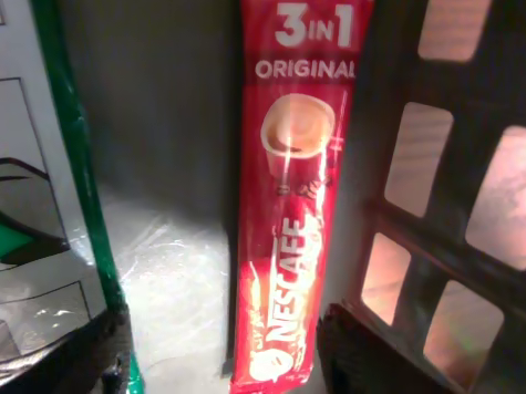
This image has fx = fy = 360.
how far to the grey basket at column 385, row 173 from the fingertips
A rough figure will do.
=> 6 centimetres
